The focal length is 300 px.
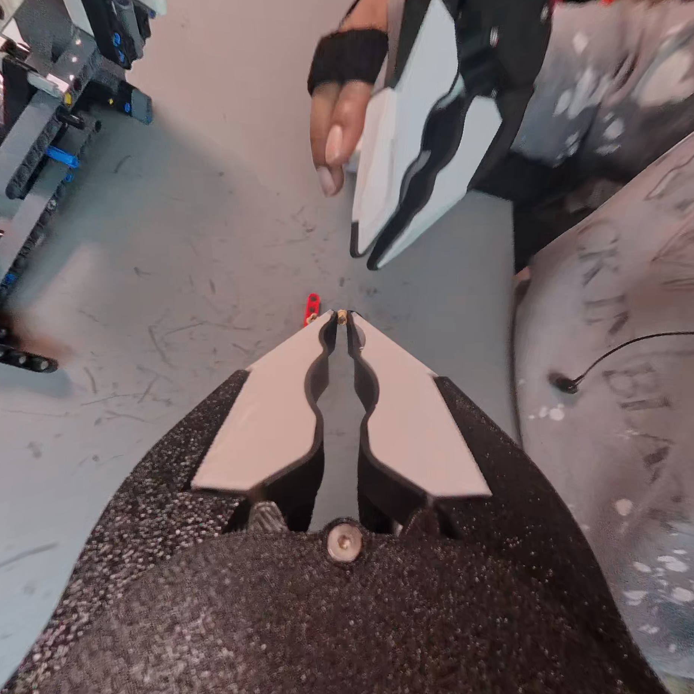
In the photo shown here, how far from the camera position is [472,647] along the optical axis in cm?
4.1

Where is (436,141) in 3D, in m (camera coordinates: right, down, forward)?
(0.045, -0.105, 0.155)

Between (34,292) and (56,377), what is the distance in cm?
4.3

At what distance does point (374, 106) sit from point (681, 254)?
0.225 meters

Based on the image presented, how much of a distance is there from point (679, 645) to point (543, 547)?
0.927 feet

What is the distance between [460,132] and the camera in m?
0.145

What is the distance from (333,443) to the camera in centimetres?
19.2

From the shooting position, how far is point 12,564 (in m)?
0.125

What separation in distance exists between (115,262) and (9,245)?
39mm

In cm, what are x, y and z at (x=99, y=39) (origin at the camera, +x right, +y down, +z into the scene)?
(-10.8, -13.4, 13.0)

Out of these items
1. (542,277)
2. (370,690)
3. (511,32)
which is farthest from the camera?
(542,277)

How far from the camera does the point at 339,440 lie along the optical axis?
19.4 centimetres

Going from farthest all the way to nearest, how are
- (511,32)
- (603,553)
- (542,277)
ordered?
(542,277) → (603,553) → (511,32)

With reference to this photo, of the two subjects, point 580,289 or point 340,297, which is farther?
point 580,289

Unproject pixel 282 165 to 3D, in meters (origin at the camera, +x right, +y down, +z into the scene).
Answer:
(-0.047, -0.131, 0.217)

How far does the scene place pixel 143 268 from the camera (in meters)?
0.167

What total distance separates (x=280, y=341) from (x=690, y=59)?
371 mm

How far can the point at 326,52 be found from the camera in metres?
0.144

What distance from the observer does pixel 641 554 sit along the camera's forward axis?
19.2 cm

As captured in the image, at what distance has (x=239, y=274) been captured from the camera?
0.189 metres

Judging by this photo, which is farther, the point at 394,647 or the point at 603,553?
the point at 603,553

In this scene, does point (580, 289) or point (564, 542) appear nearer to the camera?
point (564, 542)

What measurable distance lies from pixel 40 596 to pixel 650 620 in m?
0.345
